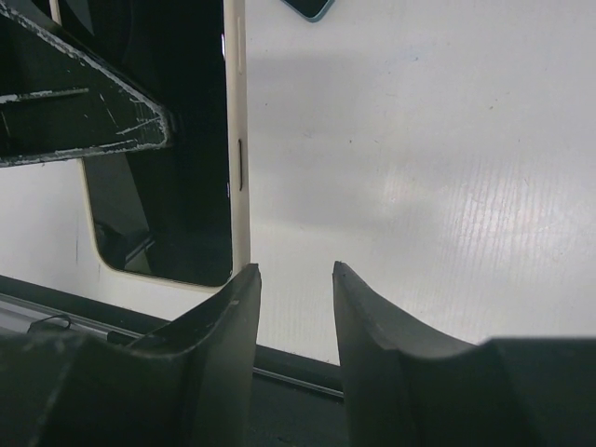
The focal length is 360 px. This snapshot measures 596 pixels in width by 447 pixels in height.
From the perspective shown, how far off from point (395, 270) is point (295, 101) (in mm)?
191

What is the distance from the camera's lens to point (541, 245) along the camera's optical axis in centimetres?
29.9

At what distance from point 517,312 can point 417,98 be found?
206 mm

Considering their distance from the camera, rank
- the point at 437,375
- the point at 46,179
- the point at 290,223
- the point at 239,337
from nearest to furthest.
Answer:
the point at 437,375
the point at 239,337
the point at 290,223
the point at 46,179

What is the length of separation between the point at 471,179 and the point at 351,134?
114 mm

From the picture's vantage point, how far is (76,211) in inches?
18.59

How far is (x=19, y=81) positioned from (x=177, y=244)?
0.085 metres

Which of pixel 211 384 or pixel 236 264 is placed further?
pixel 236 264

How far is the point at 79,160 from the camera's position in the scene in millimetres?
154

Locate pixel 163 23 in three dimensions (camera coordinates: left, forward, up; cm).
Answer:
(4.8, 12.7, 7.2)

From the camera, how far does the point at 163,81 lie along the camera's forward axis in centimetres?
13.2

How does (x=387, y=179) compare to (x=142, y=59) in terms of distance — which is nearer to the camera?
(x=142, y=59)

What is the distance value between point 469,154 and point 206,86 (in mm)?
259

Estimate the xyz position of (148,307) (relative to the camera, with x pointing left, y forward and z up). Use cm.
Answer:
(18.5, 44.3, -9.7)

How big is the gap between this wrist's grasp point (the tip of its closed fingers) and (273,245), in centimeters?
23.2

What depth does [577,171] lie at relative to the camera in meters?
0.287

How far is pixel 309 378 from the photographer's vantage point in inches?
14.93

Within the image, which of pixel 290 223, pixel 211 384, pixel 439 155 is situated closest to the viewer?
pixel 211 384

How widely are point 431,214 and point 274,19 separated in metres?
0.246

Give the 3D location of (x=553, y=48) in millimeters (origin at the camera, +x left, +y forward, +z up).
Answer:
(-202, 286, 143)

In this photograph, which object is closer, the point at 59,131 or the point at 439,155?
the point at 59,131

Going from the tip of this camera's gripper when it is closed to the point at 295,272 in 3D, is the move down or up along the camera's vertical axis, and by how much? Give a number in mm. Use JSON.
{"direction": "down", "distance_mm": 28}

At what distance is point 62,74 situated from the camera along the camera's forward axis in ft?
0.435

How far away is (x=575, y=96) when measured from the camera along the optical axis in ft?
0.931

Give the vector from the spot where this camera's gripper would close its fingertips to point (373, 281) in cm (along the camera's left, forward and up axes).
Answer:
(-7.3, 19.9, -3.3)

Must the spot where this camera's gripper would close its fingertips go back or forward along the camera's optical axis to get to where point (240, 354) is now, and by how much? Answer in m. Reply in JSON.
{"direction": "back", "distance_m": 0.048}

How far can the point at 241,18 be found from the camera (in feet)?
0.400
